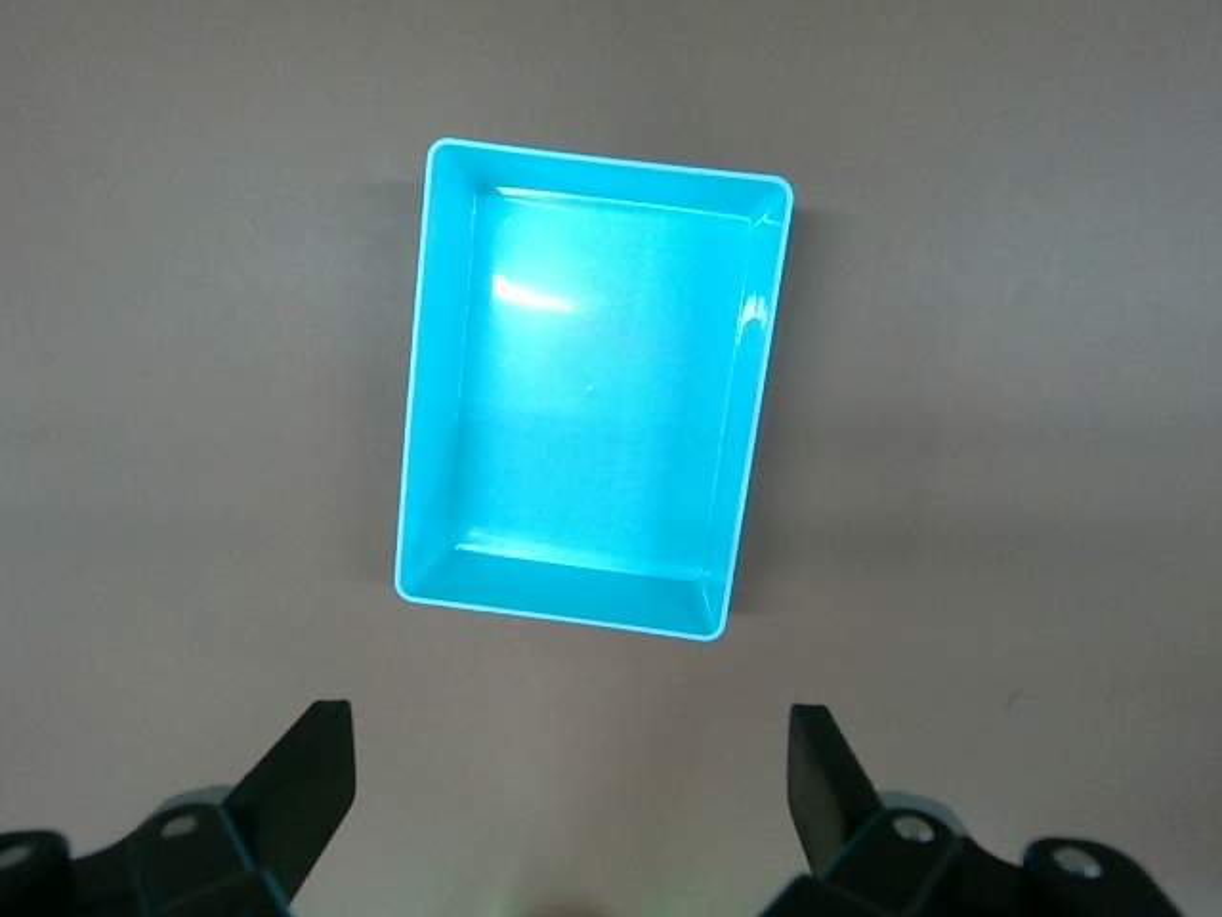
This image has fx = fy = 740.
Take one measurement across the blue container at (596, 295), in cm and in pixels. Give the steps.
Actual span: about 32.5 cm
Edge pixels: (555, 617), (612, 160)
Span in pixels = sqrt((612 - 555)^2 + (617 - 160)^2) = 461 px
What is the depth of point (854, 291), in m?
0.585
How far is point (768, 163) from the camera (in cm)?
57.0
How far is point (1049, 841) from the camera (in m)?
0.102
